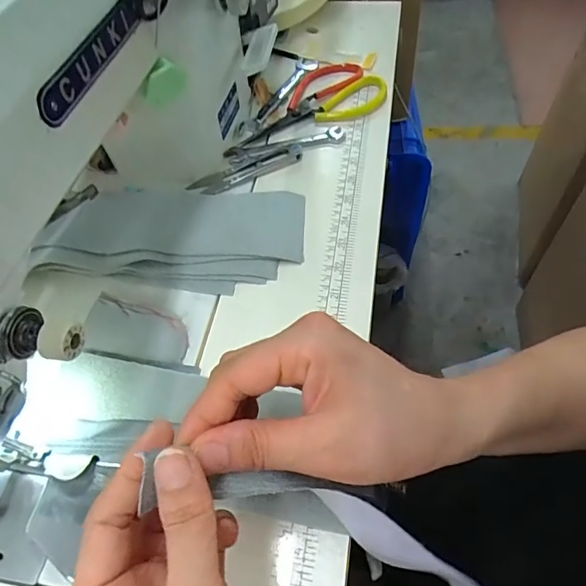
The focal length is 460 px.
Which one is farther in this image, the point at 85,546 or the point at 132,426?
the point at 132,426

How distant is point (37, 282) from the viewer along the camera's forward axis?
38.5cm

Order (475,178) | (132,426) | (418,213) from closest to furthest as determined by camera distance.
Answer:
(132,426) < (418,213) < (475,178)

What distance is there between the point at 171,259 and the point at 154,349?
7.6cm

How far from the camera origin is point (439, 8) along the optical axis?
142.6cm

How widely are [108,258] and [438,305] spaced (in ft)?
3.110

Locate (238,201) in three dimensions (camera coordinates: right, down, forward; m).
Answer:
(-0.050, -0.083, 0.414)

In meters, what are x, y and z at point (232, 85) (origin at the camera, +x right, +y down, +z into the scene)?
(-0.060, -0.205, 0.450)

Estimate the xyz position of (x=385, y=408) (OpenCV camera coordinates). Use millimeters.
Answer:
(40, 50, 199)

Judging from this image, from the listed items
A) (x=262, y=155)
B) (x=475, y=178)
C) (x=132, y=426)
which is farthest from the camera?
(x=475, y=178)

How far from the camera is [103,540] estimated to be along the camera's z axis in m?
0.189

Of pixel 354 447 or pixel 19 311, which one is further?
pixel 19 311

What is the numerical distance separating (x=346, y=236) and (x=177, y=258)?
0.143 metres

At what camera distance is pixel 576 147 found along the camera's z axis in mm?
894

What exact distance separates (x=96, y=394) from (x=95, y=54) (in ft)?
0.699

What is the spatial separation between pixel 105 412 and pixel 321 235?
0.215 metres

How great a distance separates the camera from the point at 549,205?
100.4 centimetres

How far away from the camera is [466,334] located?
1100 millimetres

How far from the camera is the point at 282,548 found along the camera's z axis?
269 millimetres

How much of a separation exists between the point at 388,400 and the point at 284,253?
0.201m

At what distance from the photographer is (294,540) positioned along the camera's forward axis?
0.271m

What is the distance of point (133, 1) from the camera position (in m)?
0.276

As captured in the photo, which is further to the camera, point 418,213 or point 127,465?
point 418,213
